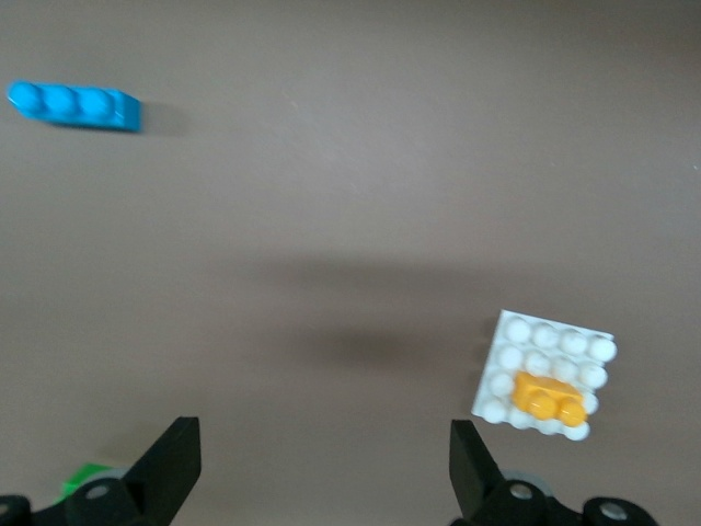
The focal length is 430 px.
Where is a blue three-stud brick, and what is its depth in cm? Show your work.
Position in the image: (83, 106)
Endpoints: (72, 125), (75, 87)
Size in pixels = √((75 - 72)² + (125 - 87)²) = 38 px
Physical size ≈ 3.4 cm
Depth = focal length · physical size / size in pixels = 430 · 3.4 / 38 = 38.5 cm
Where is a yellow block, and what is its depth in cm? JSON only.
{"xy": [549, 399], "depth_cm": 43.1}
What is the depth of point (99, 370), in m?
0.478
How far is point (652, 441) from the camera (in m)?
0.496
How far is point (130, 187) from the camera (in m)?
0.445
